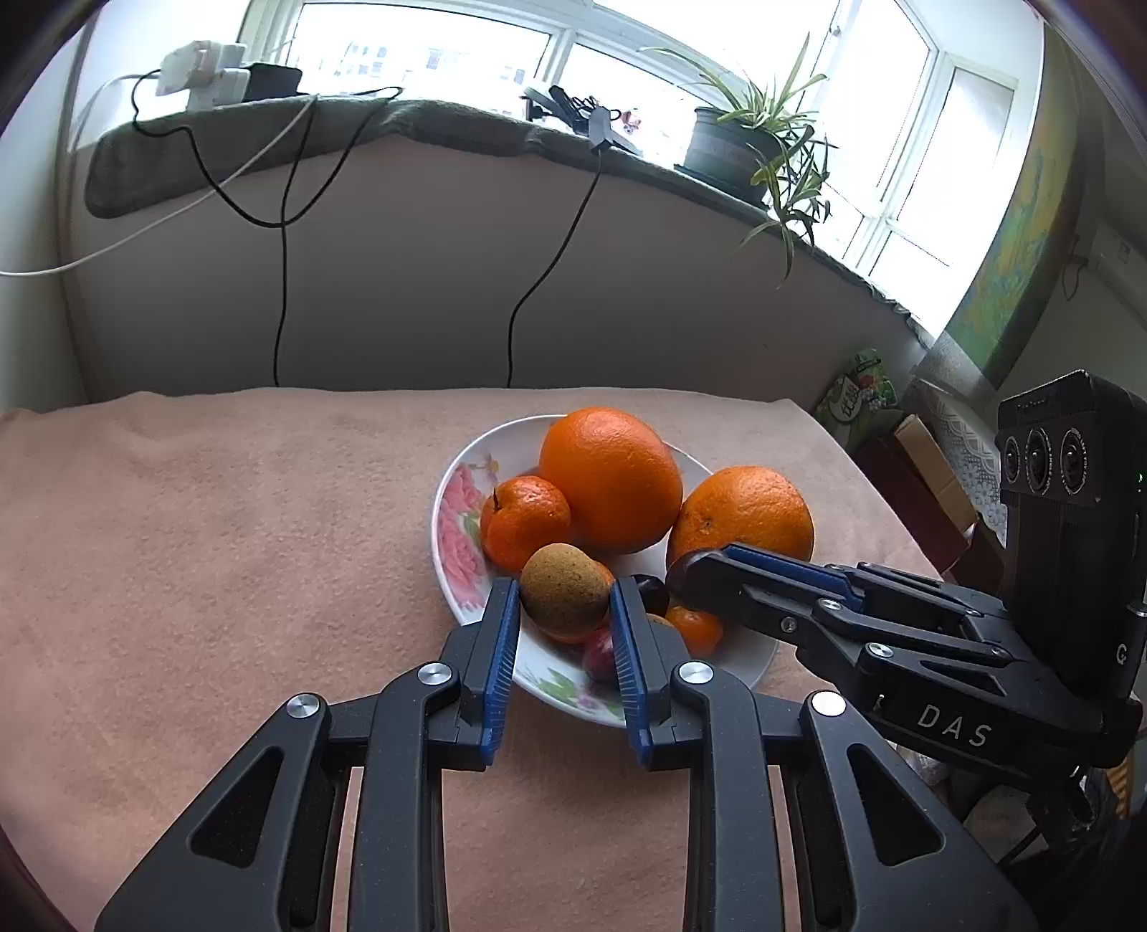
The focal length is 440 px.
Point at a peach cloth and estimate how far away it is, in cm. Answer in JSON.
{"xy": [201, 561], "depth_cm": 15.0}
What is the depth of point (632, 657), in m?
0.086
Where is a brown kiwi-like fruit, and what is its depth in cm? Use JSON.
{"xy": [563, 583], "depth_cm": 11.4}
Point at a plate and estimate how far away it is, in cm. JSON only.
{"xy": [547, 668], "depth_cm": 15.4}
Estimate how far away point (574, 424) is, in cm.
21.0
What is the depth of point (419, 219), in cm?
31.5
